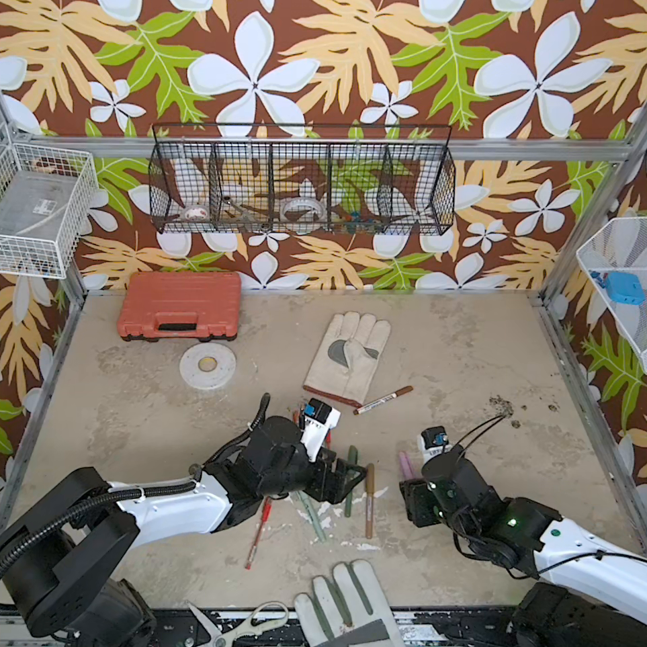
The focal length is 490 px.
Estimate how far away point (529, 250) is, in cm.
117.1
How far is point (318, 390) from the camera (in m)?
1.040
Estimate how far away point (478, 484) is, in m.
0.641
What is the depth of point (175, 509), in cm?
54.0
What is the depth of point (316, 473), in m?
0.752
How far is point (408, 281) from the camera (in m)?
1.245
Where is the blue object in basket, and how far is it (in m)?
(623, 287), 0.872 m
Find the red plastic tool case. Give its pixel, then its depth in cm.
(158, 305), 116.0 cm
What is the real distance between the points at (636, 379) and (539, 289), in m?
0.362
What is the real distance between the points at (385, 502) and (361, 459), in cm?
9.1
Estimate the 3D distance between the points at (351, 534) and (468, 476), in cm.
30.7
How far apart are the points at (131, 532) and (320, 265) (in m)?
0.867
